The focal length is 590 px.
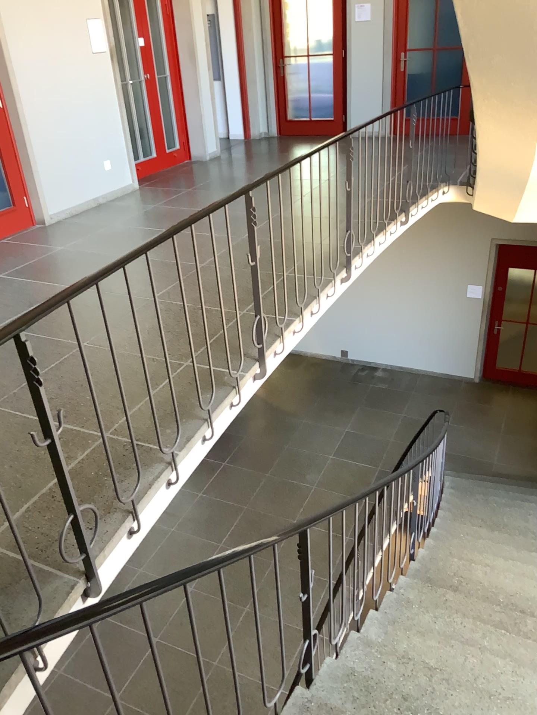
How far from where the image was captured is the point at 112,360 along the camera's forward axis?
1.88 m

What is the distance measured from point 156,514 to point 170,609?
750 millimetres

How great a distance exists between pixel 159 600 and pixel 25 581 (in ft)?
1.89

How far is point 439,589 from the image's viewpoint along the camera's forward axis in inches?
149

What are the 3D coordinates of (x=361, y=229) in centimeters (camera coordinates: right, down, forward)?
(70, -91, 448)

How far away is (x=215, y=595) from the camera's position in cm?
182

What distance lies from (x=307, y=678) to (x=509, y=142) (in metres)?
3.17

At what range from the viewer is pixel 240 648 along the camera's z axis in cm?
194

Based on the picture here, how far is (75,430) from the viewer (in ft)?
7.98

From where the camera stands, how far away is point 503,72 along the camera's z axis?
2.80m

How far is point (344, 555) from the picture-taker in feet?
8.98

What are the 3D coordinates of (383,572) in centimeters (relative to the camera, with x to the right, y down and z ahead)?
(68, 131, 349)

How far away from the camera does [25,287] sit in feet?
13.9

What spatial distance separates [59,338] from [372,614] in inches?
89.6

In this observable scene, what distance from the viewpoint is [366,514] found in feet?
10.1

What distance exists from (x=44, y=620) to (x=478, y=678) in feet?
7.16

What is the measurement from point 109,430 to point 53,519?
1.48 feet

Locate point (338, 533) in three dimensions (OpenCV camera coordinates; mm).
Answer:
(314, 811, 2621)
